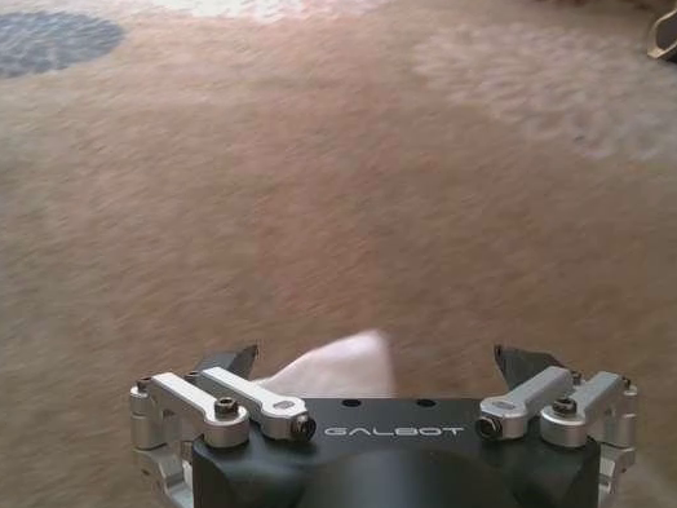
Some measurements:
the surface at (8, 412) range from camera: 23.4 centimetres
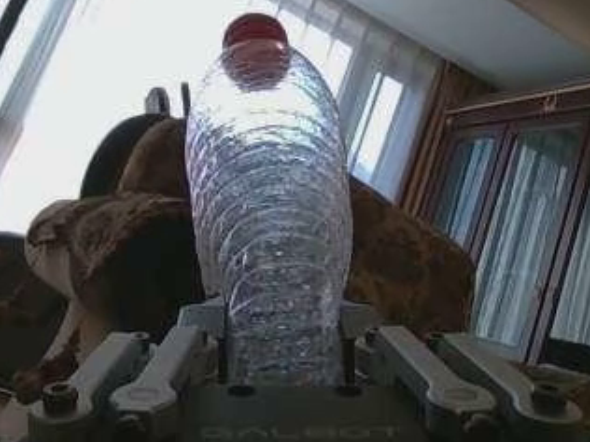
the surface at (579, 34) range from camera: 345.6 centimetres
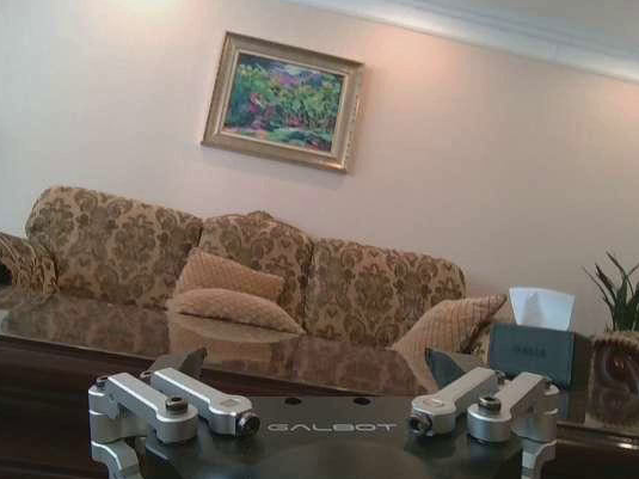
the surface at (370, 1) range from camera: 272.8 centimetres
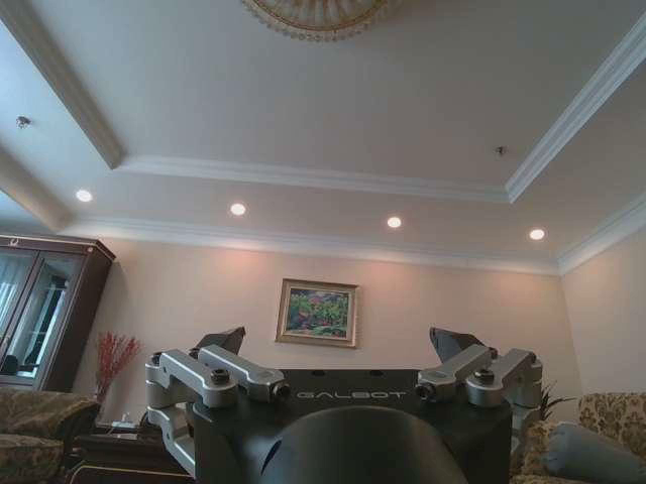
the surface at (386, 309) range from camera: 398.8 centimetres
